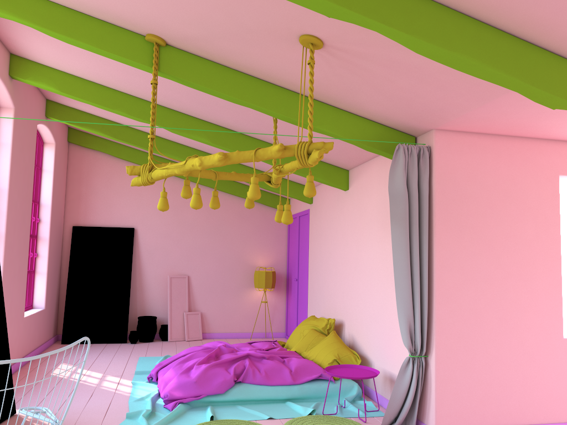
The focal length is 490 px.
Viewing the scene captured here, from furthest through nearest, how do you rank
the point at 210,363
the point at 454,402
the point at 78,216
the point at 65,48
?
1. the point at 78,216
2. the point at 210,363
3. the point at 65,48
4. the point at 454,402

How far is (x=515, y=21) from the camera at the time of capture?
289 centimetres

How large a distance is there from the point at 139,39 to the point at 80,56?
143cm

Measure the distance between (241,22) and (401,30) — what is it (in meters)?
1.45

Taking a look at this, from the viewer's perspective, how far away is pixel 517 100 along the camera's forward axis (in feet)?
12.7

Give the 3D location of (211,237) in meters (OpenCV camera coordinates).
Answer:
(-1.49, 0.39, 10.17)

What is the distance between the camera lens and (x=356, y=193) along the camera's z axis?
6695 mm

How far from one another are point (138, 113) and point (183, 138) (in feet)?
4.89

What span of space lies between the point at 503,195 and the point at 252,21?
9.68 ft

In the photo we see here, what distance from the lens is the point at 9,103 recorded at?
6.31 meters

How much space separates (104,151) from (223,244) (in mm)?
2999

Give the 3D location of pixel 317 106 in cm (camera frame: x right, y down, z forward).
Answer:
(34, -110, 484)

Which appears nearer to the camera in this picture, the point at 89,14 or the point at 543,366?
the point at 89,14

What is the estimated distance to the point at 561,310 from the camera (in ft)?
16.1

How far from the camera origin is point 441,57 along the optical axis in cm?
298

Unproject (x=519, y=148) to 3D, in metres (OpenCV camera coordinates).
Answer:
(2.37, -0.71, 4.94)

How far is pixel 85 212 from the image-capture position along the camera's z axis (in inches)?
380

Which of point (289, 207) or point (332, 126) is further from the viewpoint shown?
point (332, 126)

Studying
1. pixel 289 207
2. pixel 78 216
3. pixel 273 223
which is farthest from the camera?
pixel 273 223

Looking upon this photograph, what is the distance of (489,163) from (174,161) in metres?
6.69

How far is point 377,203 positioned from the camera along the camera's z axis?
5.97 m

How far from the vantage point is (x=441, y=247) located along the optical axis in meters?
4.66
